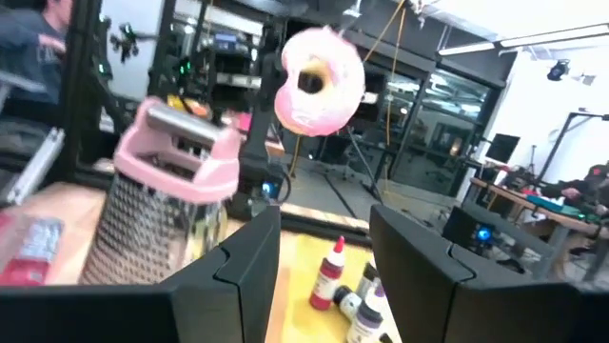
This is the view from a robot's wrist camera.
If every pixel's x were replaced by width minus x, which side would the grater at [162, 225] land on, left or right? right
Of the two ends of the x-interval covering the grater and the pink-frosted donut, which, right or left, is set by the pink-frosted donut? right
